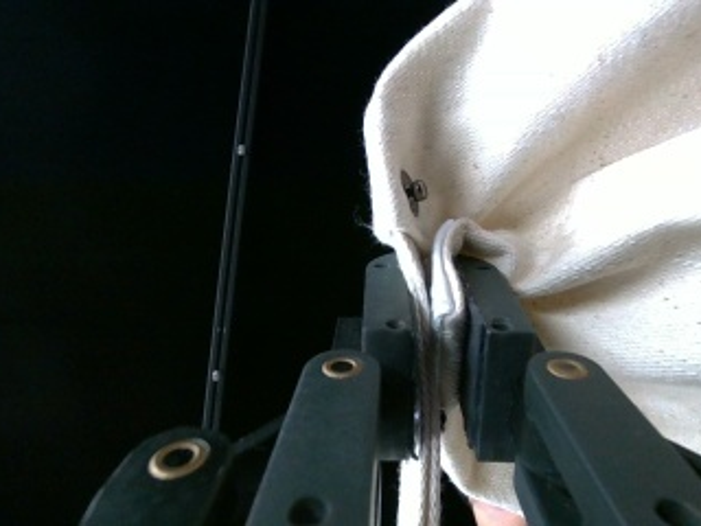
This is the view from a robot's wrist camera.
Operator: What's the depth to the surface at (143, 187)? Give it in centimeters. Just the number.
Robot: 112.7
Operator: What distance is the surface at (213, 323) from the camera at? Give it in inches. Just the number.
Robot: 46.0
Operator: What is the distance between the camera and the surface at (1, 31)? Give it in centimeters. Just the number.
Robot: 105.4
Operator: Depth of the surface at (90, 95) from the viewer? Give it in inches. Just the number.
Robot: 43.2
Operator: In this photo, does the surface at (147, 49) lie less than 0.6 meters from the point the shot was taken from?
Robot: nope
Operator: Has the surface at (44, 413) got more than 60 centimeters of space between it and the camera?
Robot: yep
